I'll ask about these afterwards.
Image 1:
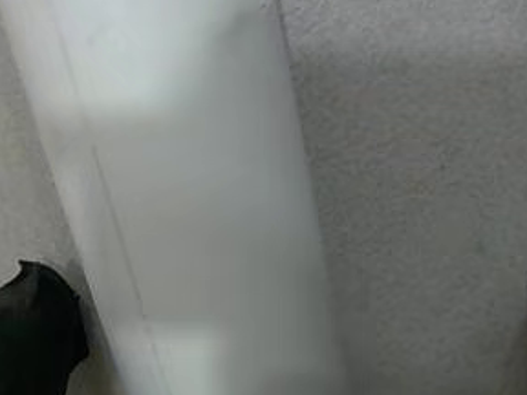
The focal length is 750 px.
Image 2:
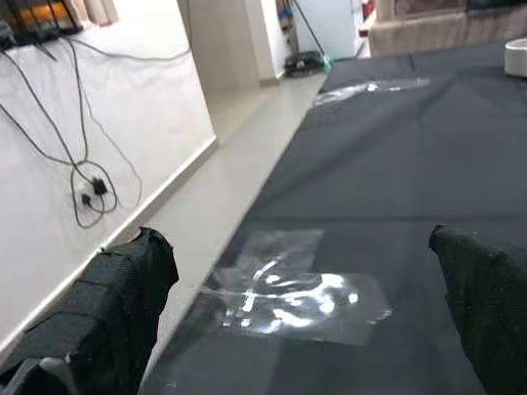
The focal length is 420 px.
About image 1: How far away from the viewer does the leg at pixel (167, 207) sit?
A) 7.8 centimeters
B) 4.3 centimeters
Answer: A
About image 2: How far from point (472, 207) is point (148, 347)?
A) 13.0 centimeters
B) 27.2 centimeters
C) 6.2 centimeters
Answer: B
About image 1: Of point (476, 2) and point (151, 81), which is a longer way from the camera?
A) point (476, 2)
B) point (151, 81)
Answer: A
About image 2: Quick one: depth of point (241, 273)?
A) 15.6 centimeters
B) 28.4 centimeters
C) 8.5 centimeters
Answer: B
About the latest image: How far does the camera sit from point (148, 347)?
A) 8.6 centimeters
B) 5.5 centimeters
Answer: A
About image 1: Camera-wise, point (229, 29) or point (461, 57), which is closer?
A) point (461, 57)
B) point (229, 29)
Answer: B
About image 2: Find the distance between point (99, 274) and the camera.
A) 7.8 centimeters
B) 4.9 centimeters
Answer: A
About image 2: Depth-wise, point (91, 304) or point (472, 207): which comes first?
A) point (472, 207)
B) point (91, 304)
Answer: B
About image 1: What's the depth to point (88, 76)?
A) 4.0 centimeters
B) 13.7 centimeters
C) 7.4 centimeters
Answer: C
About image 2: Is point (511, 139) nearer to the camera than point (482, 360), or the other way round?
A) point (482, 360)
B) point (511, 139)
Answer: A
